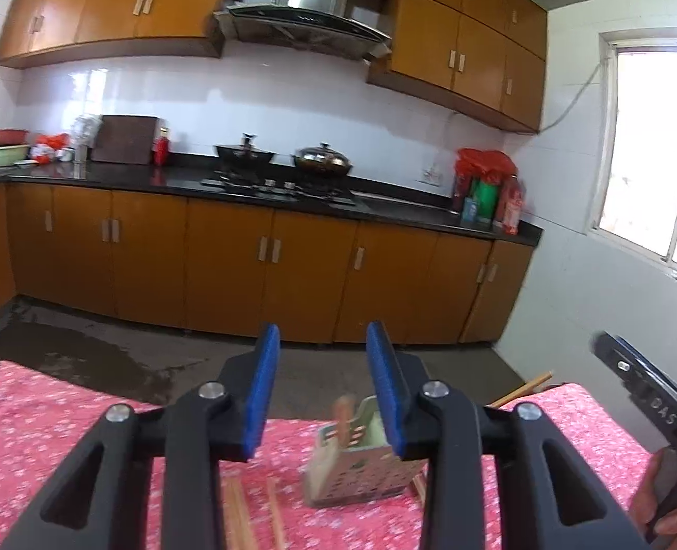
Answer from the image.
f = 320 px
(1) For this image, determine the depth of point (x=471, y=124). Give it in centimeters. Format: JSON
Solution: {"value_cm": 193.4}
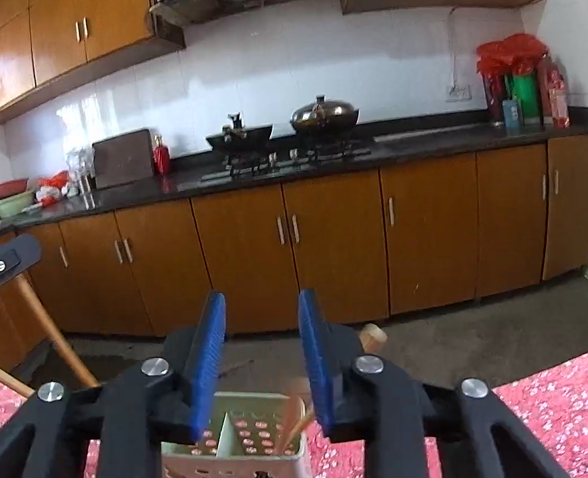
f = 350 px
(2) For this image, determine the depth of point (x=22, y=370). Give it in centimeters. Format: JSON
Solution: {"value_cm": 139.3}
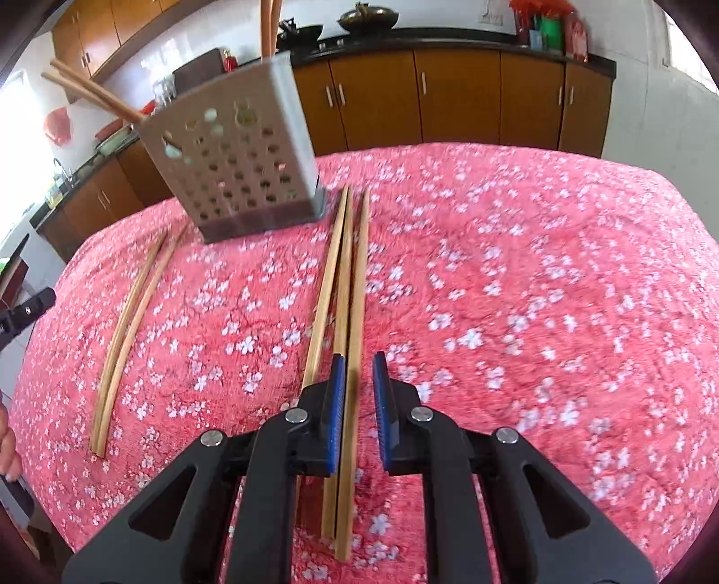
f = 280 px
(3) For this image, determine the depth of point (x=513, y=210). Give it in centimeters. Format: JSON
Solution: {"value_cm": 20.6}
